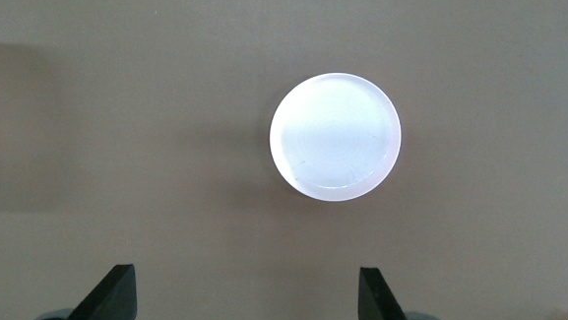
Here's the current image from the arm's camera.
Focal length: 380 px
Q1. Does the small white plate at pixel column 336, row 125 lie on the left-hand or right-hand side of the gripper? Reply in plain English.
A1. Compared with the jaws, the small white plate at pixel column 336, row 125 is off to the right.

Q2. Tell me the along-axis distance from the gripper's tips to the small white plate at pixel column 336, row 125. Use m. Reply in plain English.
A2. Looking down the gripper's axis, the fingertips are behind the small white plate at pixel column 336, row 125 by 0.394 m.

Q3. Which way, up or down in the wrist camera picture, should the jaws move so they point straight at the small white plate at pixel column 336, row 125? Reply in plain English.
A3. To point right at the small white plate at pixel column 336, row 125, the image-frame shift for the gripper is up.

